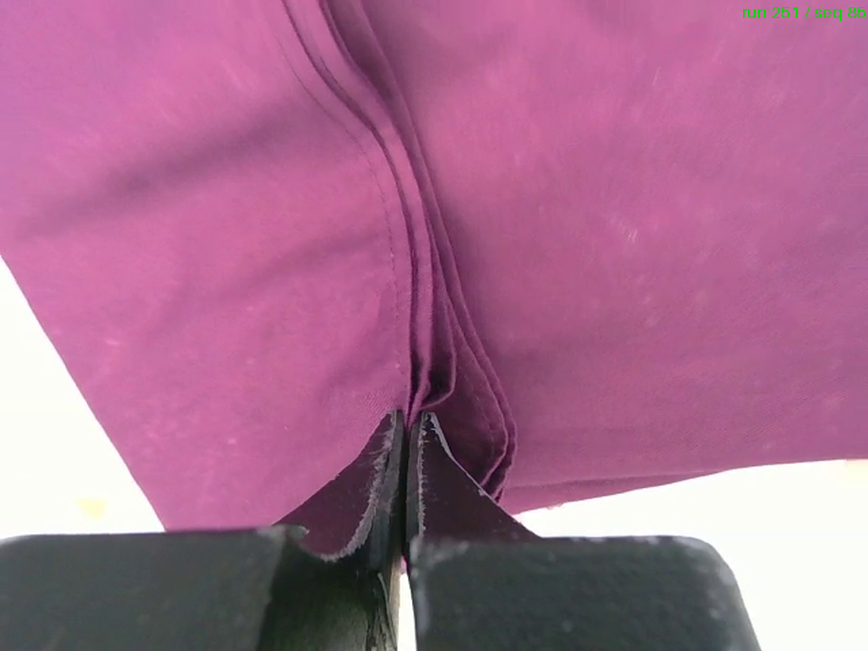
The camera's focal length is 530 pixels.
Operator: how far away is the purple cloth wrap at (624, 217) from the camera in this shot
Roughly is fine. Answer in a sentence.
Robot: The purple cloth wrap at (624, 217) sits about 16 cm away.
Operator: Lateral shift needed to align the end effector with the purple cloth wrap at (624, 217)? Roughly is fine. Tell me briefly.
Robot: Probably 6 cm right.
